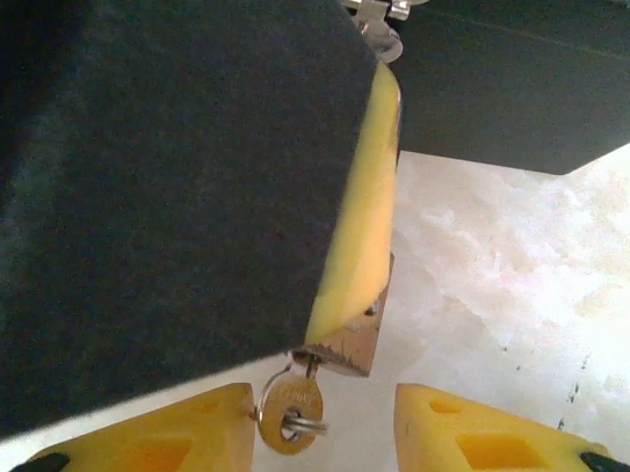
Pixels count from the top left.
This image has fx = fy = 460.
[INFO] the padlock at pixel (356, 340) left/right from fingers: Right 0.006 m
